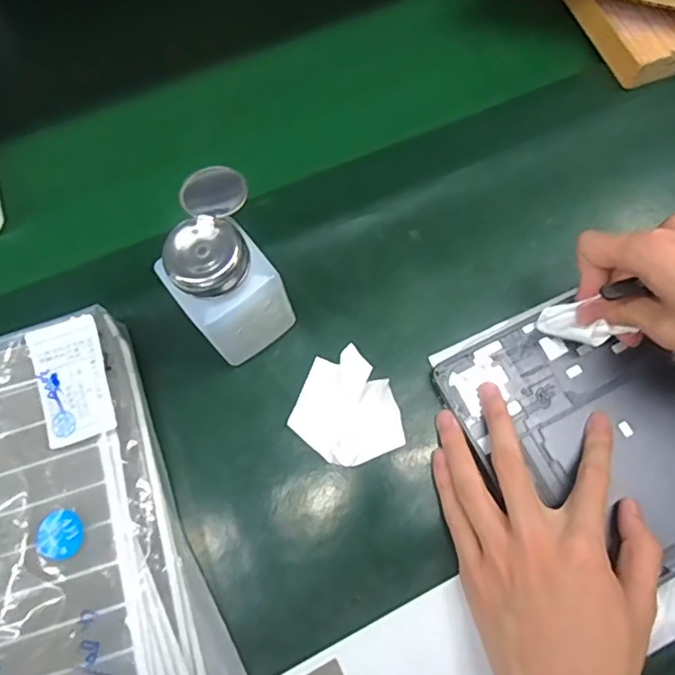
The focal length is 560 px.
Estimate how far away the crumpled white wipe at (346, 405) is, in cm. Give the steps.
Opposite edges: (315, 358), (403, 445)
Real size ≈ 7.7 cm
Apparent size = √((403 - 315)² + (445 - 358)²) = 124 px
Depth = focal length × real size / apparent size = 560 × 7.7 / 124 = 34.8 cm
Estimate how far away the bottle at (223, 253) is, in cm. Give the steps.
Opposite edges: (184, 179), (251, 358)
Real size ≈ 11.0 cm
Apparent size = √((251 - 184)² + (358 - 179)²) = 191 px
Depth = focal length × real size / apparent size = 560 × 11.0 / 191 = 32.3 cm
